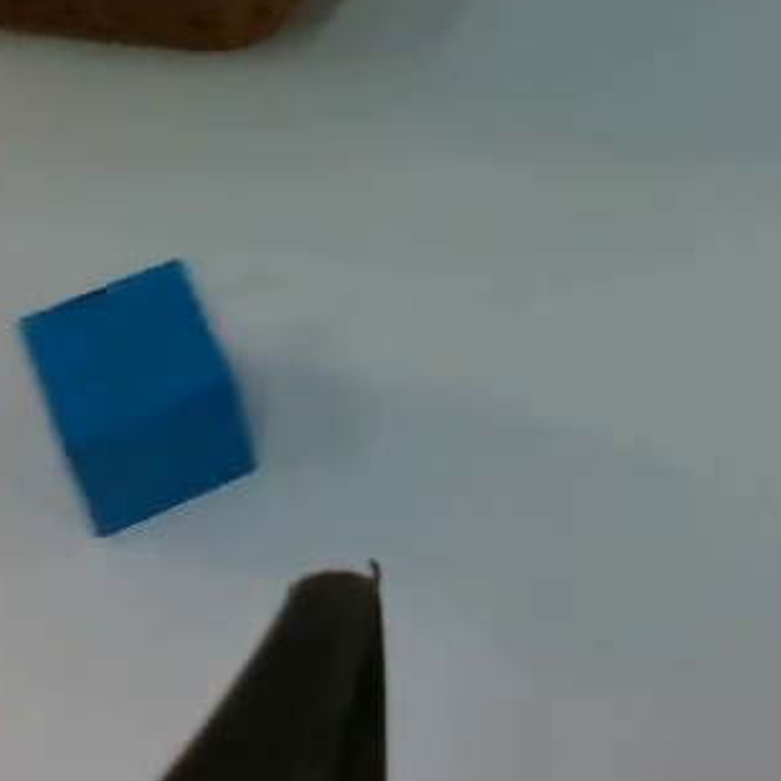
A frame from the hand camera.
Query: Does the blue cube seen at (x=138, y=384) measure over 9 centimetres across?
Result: No.
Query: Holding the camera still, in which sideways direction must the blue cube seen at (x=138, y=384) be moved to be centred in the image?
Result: Right.
